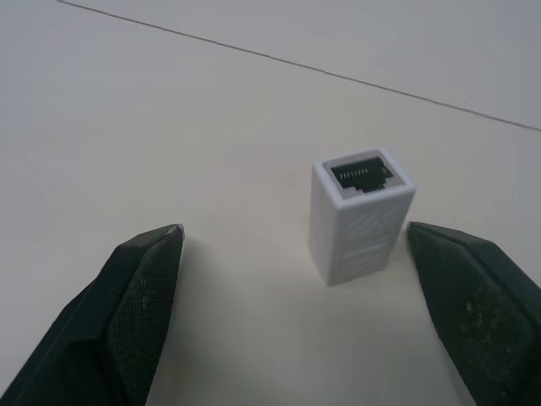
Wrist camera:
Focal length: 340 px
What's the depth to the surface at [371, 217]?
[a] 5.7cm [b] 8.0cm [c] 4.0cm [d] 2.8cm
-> b
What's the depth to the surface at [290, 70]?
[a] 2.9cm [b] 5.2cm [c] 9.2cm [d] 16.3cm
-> d
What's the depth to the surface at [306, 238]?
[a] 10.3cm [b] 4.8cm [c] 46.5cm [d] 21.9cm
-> a
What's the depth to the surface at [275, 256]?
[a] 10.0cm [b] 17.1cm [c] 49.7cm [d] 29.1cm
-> a
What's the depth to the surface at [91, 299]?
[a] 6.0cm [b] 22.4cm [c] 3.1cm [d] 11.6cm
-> a
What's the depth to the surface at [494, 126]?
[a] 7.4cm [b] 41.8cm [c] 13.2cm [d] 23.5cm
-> c
